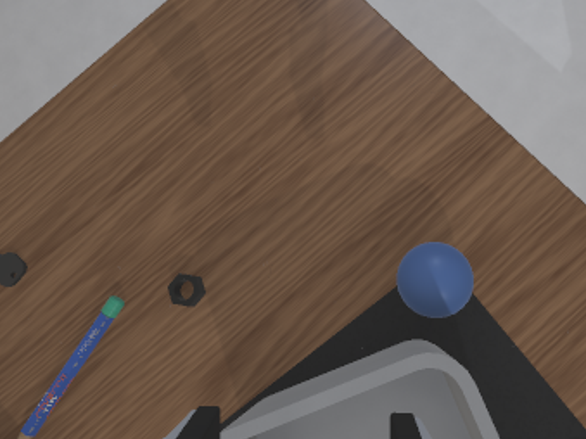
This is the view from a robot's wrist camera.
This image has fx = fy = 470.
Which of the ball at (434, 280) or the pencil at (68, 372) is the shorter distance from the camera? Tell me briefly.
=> The ball, by the look of it.
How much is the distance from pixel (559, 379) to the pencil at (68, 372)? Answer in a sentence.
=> The distance is about 0.297 m.
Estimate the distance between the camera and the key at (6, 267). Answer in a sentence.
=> It's about 0.334 m away.
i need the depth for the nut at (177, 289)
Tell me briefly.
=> 0.305 m, roughly.
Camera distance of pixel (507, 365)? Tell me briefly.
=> 0.263 m, roughly.
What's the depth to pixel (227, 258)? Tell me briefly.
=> 0.309 m from the camera.
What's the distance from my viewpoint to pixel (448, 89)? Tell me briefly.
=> 0.300 m, roughly.
